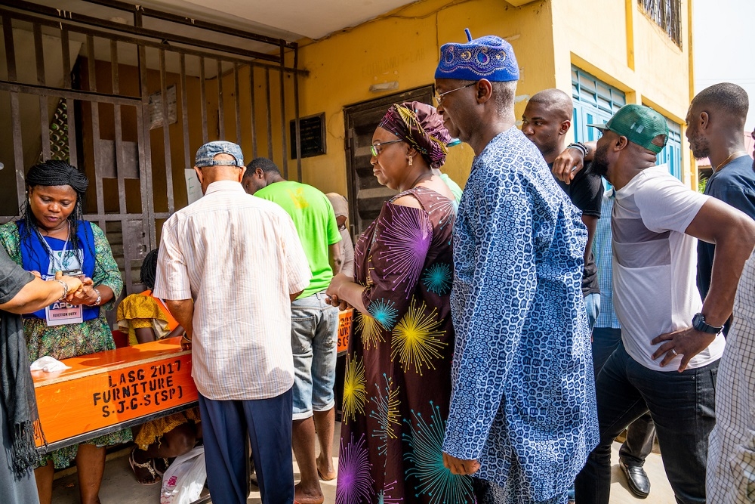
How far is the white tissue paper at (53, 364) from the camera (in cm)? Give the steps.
Edges: (31, 364), (71, 367)
True size ≈ 19.7 cm
Size in the image = √((71 - 31)² + (367 - 364)²) = 40 px
Focal length ≈ 490 px
Distance from the camera = focal length · true size / size in the image = 490 · 19.7 / 40 = 241.3 cm
